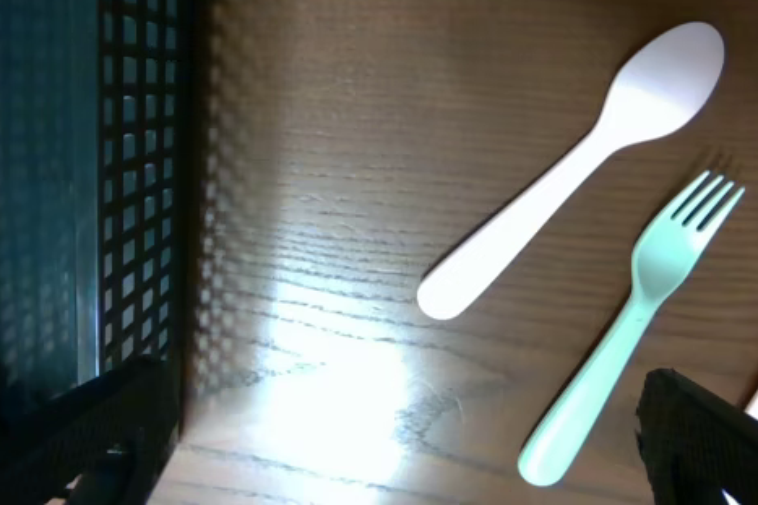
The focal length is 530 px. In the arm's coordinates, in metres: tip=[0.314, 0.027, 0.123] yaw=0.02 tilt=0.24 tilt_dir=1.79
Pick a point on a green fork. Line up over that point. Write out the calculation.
Green fork: at (684, 228)
Spot straight below the gripper: (419, 230)
Offset right in the image ≈ 0.109 m
Offset up in the image ≈ 0.005 m
Image right, in the arm's axes = (cos(yaw), sin(yaw)) = (cos(0.02), sin(0.02)) = (1.000, 0.020)
Image up, in the arm's axes = (-sin(yaw), cos(yaw)) = (-0.020, 1.000)
Move = offset right * image right + offset up * image up = 0.109 * (1.000, 0.020) + 0.005 * (-0.020, 1.000) = (0.109, 0.007) m
Target = tip + move = (0.314, 0.027) + (0.109, 0.007) = (0.423, 0.034) m
Distance to move = sqrt(0.109^2 + 0.007^2) = 0.109 m
Lined up before moving (within 0.02 m)? 0.109 >= 0.02, so no
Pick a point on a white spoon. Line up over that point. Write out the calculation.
White spoon: at (664, 82)
Spot straight below the gripper: (419, 230)
Offset right in the image ≈ 0.095 m
Offset up in the image ≈ 0.063 m
Image right, in the arm's axes = (cos(yaw), sin(yaw)) = (cos(0.02), sin(0.02)) = (1.000, 0.020)
Image up, in the arm's axes = (-sin(yaw), cos(yaw)) = (-0.020, 1.000)
Move = offset right * image right + offset up * image up = 0.095 * (1.000, 0.020) + 0.063 * (-0.020, 1.000) = (0.094, 0.065) m
Target = tip + move = (0.314, 0.027) + (0.094, 0.065) = (0.408, 0.092) m
Distance to move = sqrt(0.094^2 + 0.065^2) = 0.114 m
Lined up before moving (within 0.02 m)? 0.114 >= 0.02, so no
